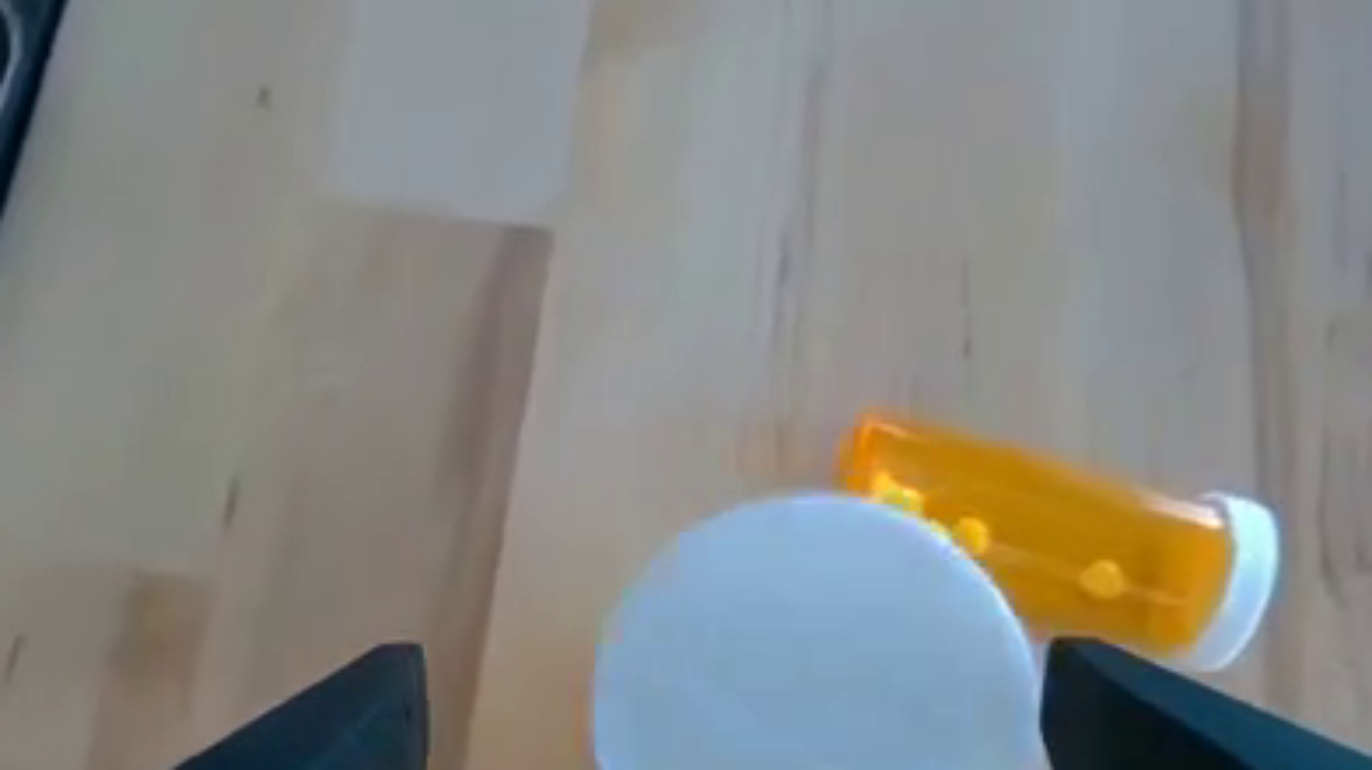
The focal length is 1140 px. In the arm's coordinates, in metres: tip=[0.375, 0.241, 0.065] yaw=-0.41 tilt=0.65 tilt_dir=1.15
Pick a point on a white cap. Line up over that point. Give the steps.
White cap: pixel (813, 677)
Where the gripper would land: (751, 694)
Error right in the picture: about 0.006 m
Error up in the picture: about 0.001 m
Picture right, in the arm's axes = (cos(yaw), sin(yaw)) = (cos(-0.41), sin(-0.41)) = (0.917, -0.399)
Picture up, in the arm's axes = (-sin(yaw), cos(yaw)) = (0.399, 0.917)
Move = error right * picture right + error up * picture up = 0.006 * (0.917, -0.399) + 0.001 * (0.399, 0.917) = (0.006, -0.001) m
Goal = tip + move = (0.375, 0.241) + (0.006, -0.001) = (0.381, 0.240) m
Distance to move = sqrt(0.006^2 + (-0.001)^2) = 0.006 m
Lined up before moving (within 0.02 m)? 0.006 < 0.02, so yes
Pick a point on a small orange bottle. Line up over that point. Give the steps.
Small orange bottle: pixel (1125, 565)
Where the gripper would land: (751, 694)
Error right in the picture: about 0.063 m
Error up in the picture: about 0.026 m
Picture right, in the arm's axes = (cos(yaw), sin(yaw)) = (cos(-0.41), sin(-0.41)) = (0.917, -0.399)
Picture up, in the arm's axes = (-sin(yaw), cos(yaw)) = (0.399, 0.917)
Move = error right * picture right + error up * picture up = 0.063 * (0.917, -0.399) + 0.026 * (0.399, 0.917) = (0.068, -0.001) m
Goal = tip + move = (0.375, 0.241) + (0.068, -0.001) = (0.443, 0.240) m
Distance to move = sqrt(0.068^2 + (-0.001)^2) = 0.068 m
Lined up before moving (within 0.02 m)? 0.068 >= 0.02, so no
